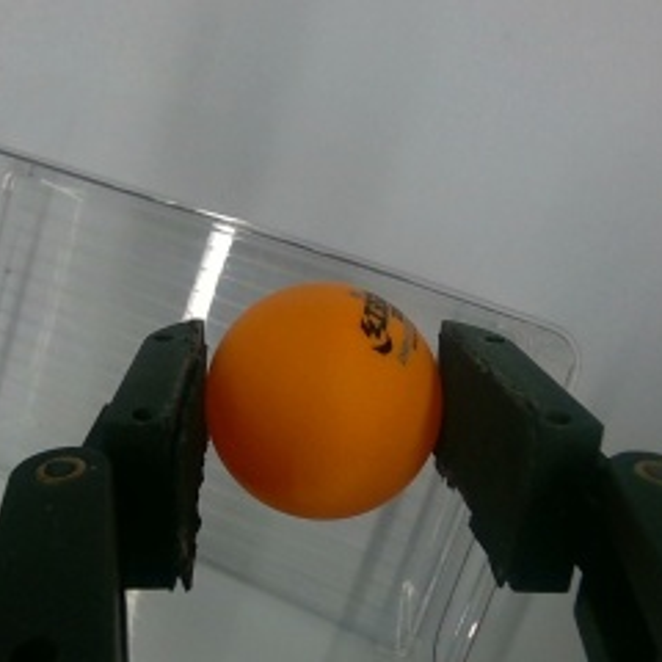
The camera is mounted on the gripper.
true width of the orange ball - 34 mm
